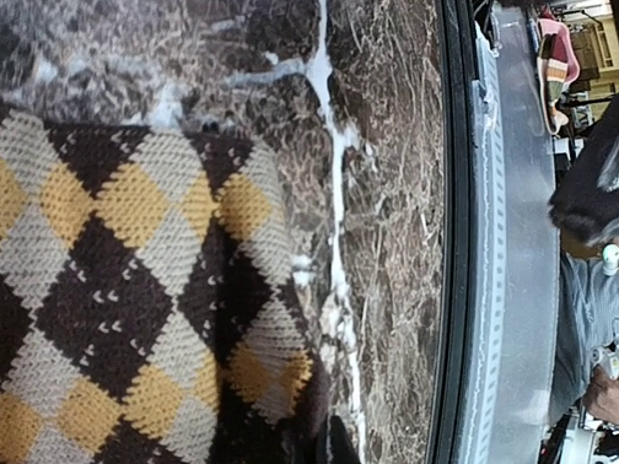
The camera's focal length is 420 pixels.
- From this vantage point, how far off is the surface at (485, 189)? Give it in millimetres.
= 269
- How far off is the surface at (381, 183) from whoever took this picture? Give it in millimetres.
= 170
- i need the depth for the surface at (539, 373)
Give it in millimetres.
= 477
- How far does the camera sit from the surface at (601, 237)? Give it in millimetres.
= 80
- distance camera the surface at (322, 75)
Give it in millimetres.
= 142
